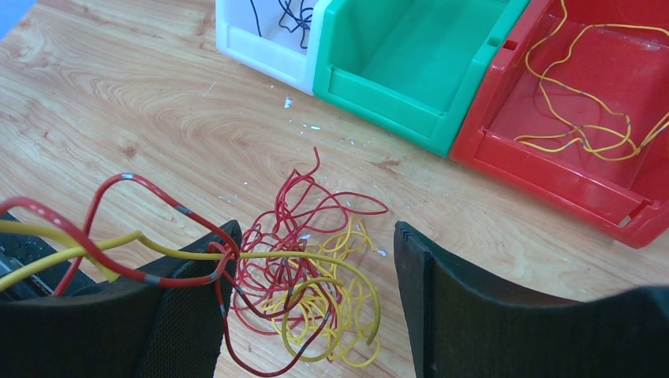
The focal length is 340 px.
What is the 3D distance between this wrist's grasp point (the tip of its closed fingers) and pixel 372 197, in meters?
0.12

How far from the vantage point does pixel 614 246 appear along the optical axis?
0.22m

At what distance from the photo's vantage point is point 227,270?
0.13m

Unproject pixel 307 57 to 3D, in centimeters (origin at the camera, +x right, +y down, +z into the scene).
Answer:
(-1.9, -10.3, 26.9)

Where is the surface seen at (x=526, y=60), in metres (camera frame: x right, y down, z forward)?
(0.143, -0.093, 0.246)

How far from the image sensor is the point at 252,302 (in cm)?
25.8

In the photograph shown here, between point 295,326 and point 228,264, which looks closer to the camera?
point 228,264

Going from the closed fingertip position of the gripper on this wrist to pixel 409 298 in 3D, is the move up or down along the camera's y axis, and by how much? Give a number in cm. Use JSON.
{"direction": "down", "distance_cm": 2.1}

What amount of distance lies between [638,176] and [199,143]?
351 millimetres

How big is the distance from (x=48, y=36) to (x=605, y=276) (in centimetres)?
66.8

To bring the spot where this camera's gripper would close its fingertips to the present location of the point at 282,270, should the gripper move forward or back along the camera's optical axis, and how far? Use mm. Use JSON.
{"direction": "forward", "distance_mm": 108}

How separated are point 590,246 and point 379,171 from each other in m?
0.15

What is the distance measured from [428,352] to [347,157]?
0.656ft

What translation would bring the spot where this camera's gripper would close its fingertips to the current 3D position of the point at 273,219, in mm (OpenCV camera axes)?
(-42, 7, 132)

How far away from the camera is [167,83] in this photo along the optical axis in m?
0.37

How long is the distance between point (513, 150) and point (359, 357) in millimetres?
169

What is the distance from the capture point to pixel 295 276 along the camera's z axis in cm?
24.8

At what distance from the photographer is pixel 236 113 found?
0.33 metres

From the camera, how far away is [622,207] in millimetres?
191

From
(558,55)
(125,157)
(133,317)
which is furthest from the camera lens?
(125,157)

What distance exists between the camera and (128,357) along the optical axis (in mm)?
68

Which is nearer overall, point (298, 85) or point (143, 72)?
point (298, 85)

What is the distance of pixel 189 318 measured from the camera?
97 mm

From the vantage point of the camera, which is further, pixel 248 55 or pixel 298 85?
pixel 248 55

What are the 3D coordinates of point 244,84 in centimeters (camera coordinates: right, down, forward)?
(-8.8, -10.4, 34.3)

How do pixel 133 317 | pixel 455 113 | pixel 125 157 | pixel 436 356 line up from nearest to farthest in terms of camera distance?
pixel 133 317 < pixel 436 356 < pixel 455 113 < pixel 125 157

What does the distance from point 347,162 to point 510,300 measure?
22.4 centimetres
